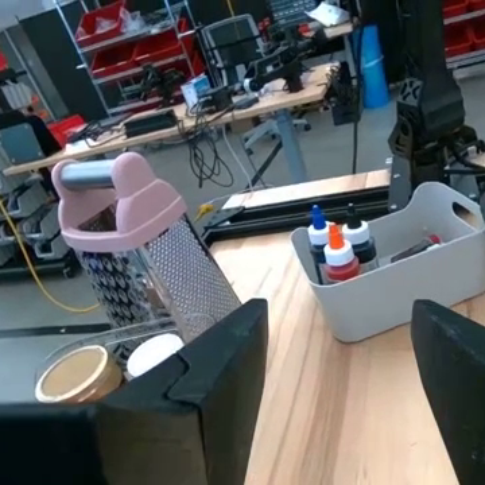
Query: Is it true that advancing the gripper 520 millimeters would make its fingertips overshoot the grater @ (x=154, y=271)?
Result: yes
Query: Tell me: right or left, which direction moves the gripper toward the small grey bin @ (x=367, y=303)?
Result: right
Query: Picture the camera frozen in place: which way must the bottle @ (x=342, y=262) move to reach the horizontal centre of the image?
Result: left
